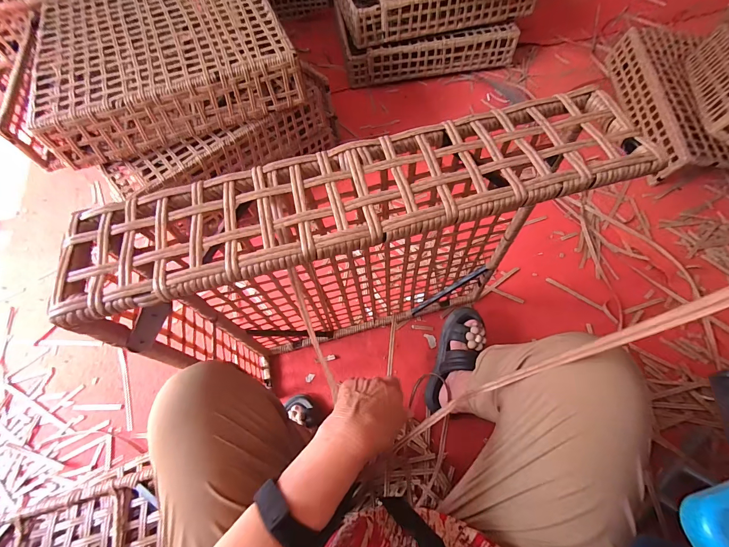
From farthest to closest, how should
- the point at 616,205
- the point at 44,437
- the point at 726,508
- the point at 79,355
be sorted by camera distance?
the point at 616,205
the point at 79,355
the point at 44,437
the point at 726,508

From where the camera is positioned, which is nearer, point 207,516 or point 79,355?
point 207,516

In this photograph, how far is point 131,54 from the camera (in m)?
0.836

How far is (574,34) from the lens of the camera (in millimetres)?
1610

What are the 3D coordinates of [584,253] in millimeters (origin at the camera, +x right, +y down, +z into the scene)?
(694, -65, 1028)

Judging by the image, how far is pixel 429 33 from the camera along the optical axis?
1.339 meters

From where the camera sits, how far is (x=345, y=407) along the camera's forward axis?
0.365 metres

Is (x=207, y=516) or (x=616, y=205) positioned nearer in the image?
(x=207, y=516)

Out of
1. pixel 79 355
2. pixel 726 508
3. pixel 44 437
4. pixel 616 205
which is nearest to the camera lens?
pixel 726 508

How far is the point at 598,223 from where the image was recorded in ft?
3.539

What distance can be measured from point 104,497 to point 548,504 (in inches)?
29.88

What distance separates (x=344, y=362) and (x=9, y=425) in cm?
83.9

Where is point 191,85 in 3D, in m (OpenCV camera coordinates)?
(-0.415, -0.449, 0.780)

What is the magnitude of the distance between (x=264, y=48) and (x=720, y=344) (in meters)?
1.439

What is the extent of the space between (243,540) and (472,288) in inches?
31.79

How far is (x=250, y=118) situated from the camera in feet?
2.960

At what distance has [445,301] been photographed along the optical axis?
36.79 inches

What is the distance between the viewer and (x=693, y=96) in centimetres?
110.4

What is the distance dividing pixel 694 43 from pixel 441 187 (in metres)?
1.755

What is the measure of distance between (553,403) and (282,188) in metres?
0.401

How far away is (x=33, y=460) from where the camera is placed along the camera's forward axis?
0.772m

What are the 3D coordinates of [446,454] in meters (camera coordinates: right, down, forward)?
(0.192, 0.421, 0.760)

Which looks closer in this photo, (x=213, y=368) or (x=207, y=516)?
(x=207, y=516)
